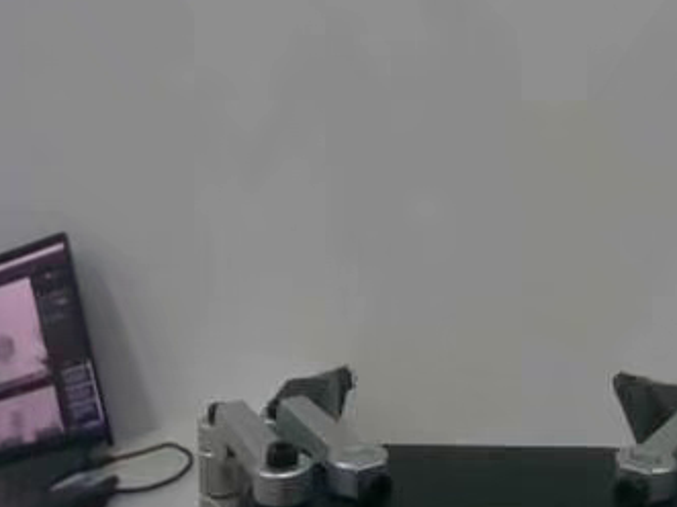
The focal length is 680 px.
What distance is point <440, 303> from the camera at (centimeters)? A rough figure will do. 72 centimeters.
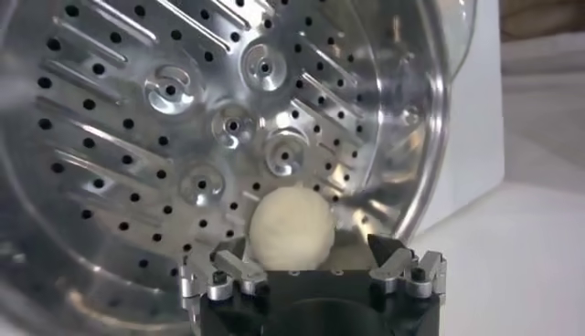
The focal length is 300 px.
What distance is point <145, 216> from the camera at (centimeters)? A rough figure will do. 22 centimeters.
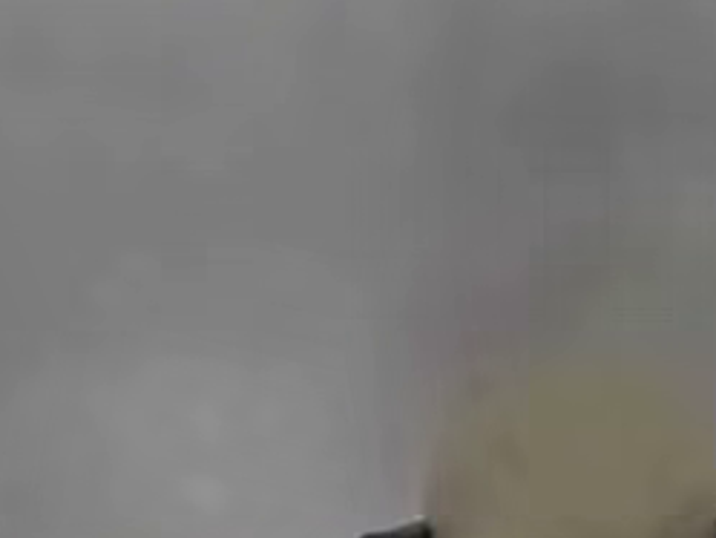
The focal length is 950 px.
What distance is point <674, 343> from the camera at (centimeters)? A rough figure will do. 24 centimeters.
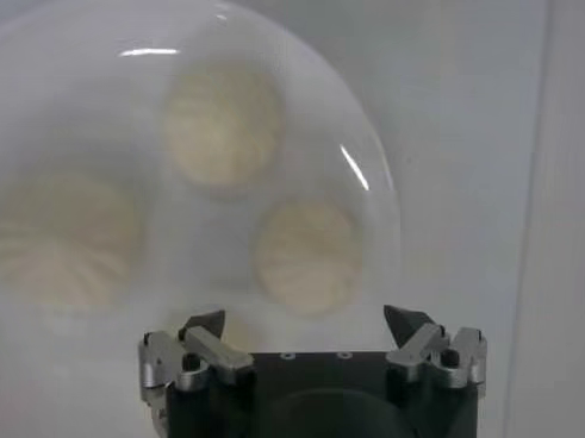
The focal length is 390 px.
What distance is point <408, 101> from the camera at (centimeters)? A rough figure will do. 33 centimeters.
